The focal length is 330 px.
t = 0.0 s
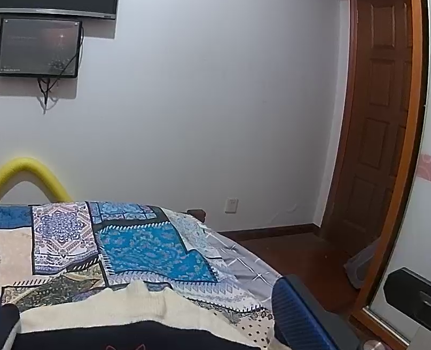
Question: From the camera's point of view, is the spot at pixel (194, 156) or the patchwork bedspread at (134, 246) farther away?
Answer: spot at pixel (194, 156)

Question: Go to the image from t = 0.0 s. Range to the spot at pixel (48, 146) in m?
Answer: 1.50

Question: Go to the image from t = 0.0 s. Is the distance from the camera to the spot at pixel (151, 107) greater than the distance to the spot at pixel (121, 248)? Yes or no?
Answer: yes

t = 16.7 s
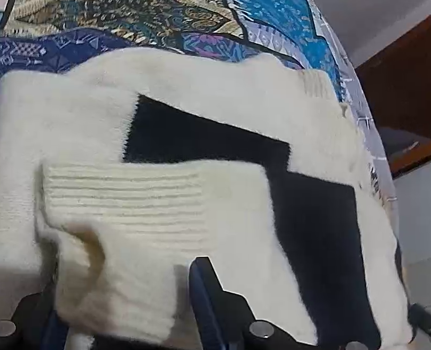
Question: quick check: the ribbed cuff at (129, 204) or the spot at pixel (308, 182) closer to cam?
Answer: ribbed cuff at (129, 204)

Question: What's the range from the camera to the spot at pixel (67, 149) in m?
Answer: 0.13

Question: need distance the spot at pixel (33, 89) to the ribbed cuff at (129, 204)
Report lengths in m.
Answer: 0.07

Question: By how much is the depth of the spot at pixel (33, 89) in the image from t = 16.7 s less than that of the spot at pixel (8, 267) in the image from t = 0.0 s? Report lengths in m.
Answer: 0.51

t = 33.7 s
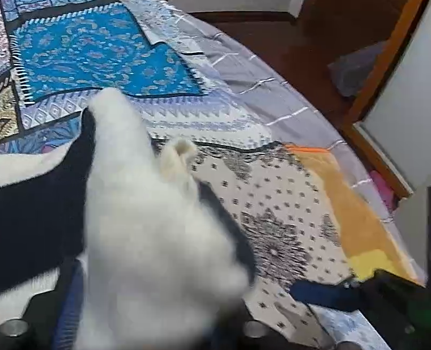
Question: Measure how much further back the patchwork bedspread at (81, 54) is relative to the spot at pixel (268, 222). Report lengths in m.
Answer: 0.09

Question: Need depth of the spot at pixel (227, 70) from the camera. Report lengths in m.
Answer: 0.58

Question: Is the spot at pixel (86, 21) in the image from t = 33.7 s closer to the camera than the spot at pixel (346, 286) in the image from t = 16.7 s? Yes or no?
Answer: no

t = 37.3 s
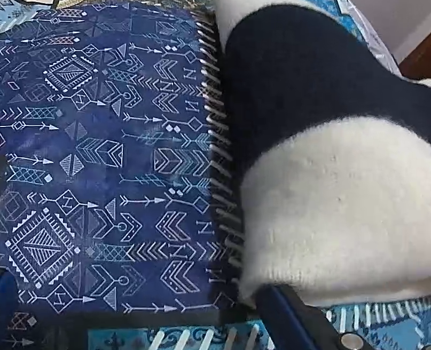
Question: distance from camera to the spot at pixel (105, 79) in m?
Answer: 0.18

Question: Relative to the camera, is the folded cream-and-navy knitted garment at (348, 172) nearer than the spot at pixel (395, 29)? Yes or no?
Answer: yes

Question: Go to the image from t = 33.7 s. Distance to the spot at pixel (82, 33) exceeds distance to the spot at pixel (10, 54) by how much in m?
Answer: 0.08

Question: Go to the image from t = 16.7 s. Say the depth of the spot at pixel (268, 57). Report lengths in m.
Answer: 0.26

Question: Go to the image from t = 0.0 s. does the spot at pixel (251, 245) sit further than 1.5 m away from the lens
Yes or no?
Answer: yes

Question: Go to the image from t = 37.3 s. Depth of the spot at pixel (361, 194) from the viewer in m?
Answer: 0.12

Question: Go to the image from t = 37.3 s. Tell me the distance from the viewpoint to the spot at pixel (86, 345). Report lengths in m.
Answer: 0.11

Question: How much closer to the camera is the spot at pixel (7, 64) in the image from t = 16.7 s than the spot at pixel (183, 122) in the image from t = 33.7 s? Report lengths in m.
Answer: 0.26

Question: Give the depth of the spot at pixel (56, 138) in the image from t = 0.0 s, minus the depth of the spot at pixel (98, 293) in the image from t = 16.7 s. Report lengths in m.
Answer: 1.42

